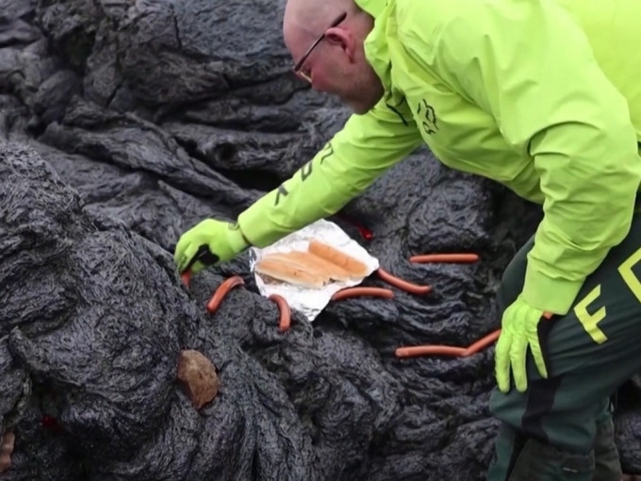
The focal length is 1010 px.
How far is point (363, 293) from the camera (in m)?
3.074
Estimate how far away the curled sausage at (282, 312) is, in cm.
285.2
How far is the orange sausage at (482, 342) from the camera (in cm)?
313.9
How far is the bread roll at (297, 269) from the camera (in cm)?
314.3
